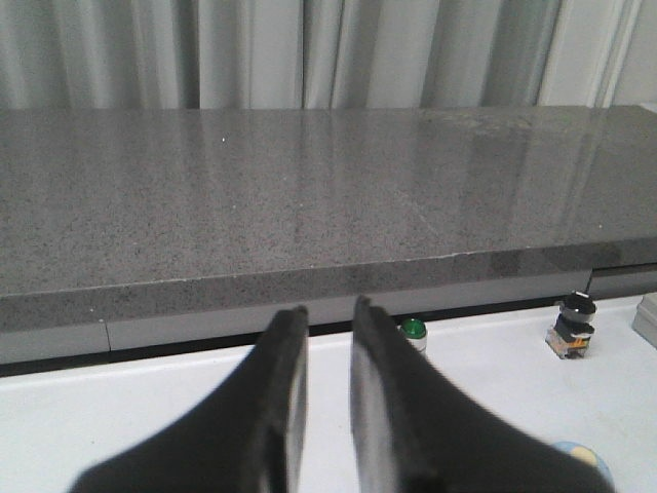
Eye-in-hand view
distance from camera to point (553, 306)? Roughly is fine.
66 centimeters.

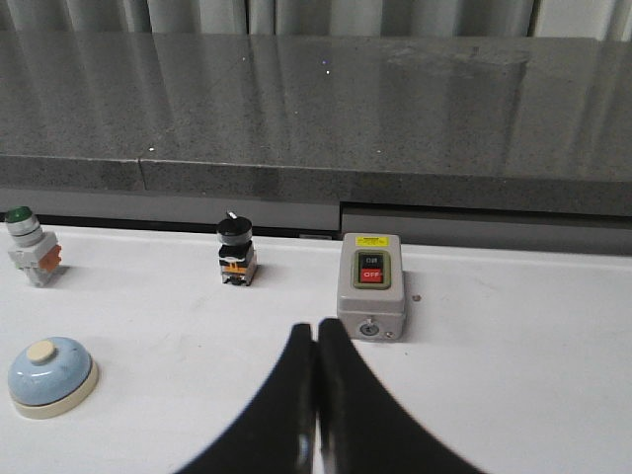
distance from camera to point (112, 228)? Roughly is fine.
61 centimeters.

